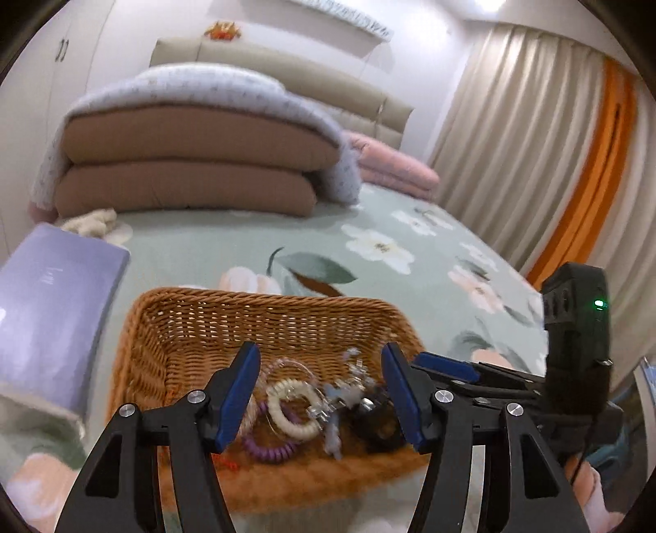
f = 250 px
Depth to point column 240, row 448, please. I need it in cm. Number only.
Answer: 16.6
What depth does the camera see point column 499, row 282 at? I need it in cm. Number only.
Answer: 75.0
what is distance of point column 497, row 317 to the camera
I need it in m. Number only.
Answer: 0.530
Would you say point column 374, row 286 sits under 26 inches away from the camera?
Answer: yes
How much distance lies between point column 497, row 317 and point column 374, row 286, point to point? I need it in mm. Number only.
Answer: 370
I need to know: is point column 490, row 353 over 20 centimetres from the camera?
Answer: yes
